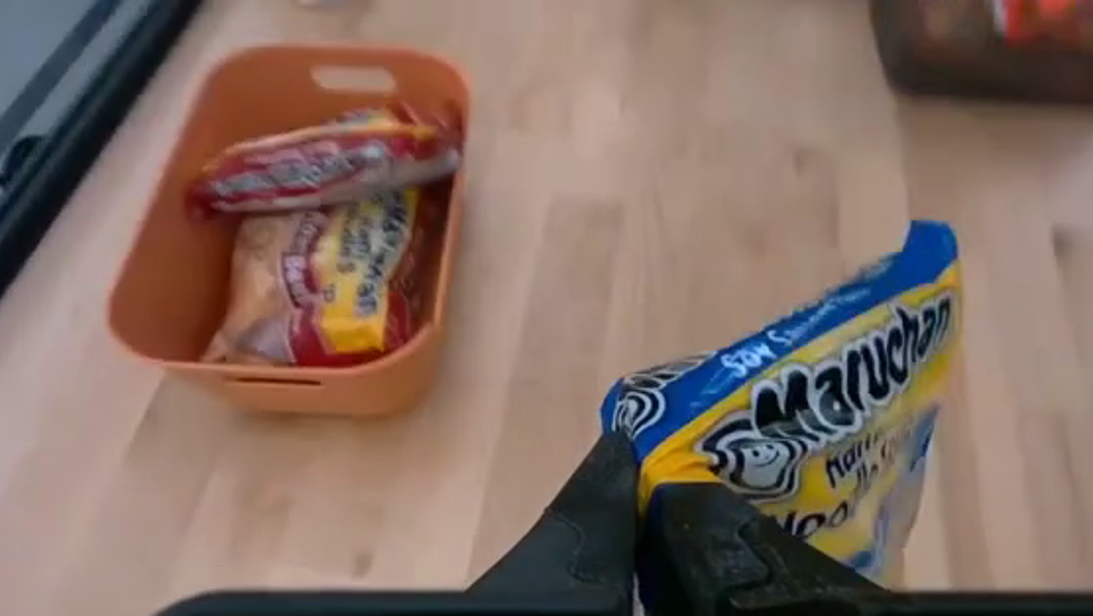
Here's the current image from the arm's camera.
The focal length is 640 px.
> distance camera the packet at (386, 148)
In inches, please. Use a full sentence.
The packet at (386, 148) sits 12 in from the camera.
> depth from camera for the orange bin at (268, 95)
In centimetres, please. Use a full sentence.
Seen from the camera, the orange bin at (268, 95) lies at a depth of 36 cm.
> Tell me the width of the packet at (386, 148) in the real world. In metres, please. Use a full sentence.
Width-wise, the packet at (386, 148) comes in at 0.04 m.
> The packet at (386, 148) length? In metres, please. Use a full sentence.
The maximum extent of the packet at (386, 148) is roughly 0.14 m.
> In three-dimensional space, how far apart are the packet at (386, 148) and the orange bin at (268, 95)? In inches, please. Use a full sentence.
As the crow flies, the packet at (386, 148) to the orange bin at (268, 95) is 5 in.
